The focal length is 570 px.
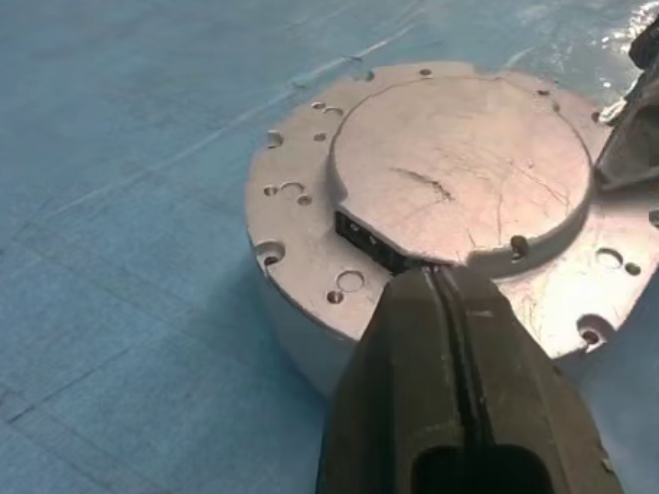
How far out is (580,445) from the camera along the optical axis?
0.058 meters

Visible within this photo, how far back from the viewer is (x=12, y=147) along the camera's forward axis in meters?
0.198

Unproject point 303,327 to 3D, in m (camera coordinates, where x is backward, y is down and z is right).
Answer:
(-0.110, 0.016, -0.005)

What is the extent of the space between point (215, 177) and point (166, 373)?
7.6cm

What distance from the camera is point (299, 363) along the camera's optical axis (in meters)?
0.127

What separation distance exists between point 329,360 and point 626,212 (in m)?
0.071

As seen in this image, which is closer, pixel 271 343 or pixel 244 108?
pixel 271 343

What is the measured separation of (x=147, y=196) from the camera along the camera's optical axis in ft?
0.590

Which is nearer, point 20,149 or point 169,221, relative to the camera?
point 169,221

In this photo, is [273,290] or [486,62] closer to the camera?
[273,290]

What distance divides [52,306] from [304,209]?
7.1 centimetres

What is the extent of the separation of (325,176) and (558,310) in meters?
0.058

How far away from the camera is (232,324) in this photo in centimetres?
14.2

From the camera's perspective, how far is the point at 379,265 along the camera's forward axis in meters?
0.111

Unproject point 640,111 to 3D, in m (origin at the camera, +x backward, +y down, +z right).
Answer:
(-0.124, -0.031, 0.071)

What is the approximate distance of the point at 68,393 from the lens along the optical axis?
127mm

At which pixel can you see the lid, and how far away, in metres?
(466, 170), 0.120 metres

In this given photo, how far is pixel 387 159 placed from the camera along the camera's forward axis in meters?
0.123
